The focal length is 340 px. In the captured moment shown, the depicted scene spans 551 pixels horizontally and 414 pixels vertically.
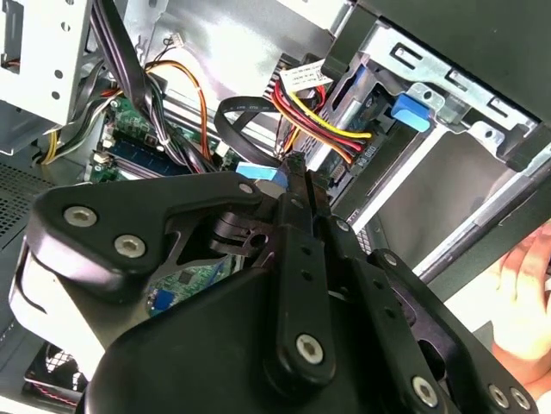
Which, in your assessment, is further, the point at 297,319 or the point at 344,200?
the point at 344,200

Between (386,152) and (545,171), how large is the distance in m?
0.068

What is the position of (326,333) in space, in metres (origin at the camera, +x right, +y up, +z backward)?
(0.011, -0.025, -0.068)

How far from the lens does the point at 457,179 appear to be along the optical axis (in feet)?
0.711

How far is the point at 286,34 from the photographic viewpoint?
0.274m

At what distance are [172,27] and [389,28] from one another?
8.38 inches

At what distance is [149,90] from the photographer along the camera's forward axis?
0.712ft

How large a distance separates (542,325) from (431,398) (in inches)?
16.37

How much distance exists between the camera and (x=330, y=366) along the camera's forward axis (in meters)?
0.062

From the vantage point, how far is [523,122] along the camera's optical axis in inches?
5.42

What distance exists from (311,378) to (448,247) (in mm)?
148

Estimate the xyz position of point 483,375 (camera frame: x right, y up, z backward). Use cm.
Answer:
(5.1, -4.1, -8.2)

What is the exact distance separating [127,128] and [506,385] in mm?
318

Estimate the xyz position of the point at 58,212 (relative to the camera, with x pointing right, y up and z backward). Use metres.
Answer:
(-0.044, -0.001, -0.069)

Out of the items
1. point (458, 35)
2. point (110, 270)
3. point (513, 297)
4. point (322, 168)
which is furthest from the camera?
point (513, 297)

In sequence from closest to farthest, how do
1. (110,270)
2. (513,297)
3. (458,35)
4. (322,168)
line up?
1. (110,270)
2. (458,35)
3. (322,168)
4. (513,297)

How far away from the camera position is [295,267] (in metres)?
0.083

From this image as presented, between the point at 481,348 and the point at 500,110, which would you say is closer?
the point at 481,348

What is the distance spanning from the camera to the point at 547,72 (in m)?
0.123

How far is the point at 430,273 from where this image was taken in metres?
0.186

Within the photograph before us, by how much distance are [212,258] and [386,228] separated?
0.657ft

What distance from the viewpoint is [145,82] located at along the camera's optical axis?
21.3 centimetres

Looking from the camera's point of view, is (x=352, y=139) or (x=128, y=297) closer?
(x=128, y=297)
